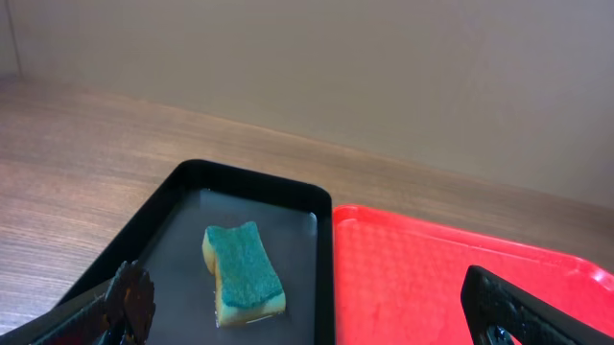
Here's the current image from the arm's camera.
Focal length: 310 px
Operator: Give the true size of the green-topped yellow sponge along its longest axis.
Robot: Approx. 3.6 inches
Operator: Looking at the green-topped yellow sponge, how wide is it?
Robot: Approx. 1.9 inches
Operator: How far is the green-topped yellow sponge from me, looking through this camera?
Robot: Approx. 10.5 inches
